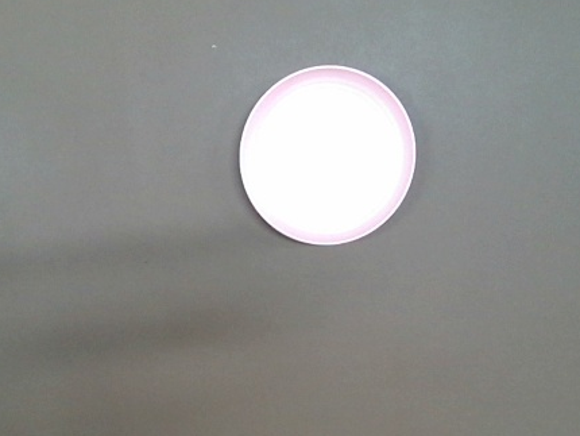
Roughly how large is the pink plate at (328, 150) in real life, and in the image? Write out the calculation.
Physical size ≈ 19.6 cm
Edge pixels: (327, 66), (327, 244)
Size in the image = 244 - 66 = 178 px
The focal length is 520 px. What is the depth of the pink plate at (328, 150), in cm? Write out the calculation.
Depth = focal length * physical size / size in the image = 520 * 19.6 / 178 = 57.3 cm
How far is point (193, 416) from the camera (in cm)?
67.7
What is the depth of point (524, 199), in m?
0.608
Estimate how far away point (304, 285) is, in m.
0.636
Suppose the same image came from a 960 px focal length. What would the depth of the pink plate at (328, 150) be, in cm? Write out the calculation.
Depth = focal length * physical size / size in the image = 960 * 19.6 / 178 = 105.7 cm
